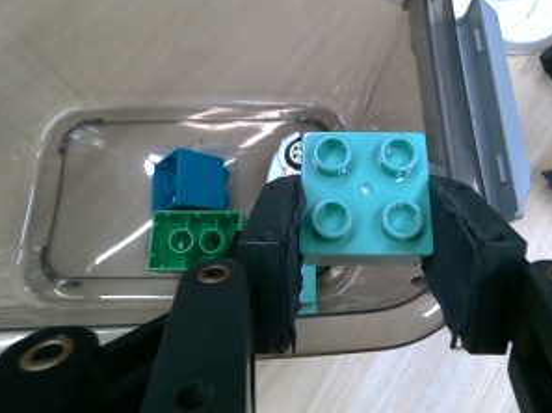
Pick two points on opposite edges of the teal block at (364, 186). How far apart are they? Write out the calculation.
Real span: about 3.4 cm
Edges: (362, 133), (367, 263)
Span in pixels = sqrt((367 - 362)^2 + (263 - 133)^2) = 130 px
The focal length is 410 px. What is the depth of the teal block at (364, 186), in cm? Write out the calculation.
Depth = focal length * real span / span in pixels = 410 * 3.4 / 130 = 10.7 cm
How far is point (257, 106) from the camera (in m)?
0.268
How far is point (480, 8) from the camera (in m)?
0.156
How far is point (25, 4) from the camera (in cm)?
19.3
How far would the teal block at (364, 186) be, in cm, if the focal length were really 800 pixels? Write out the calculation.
Depth = focal length * real span / span in pixels = 800 * 3.4 / 130 = 20.9 cm
